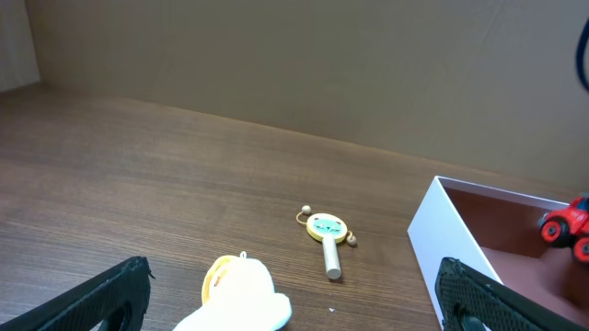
The sideways correction needed to align the end effector with the red toy fire truck at (x=563, y=223) is eleven inches to the right.
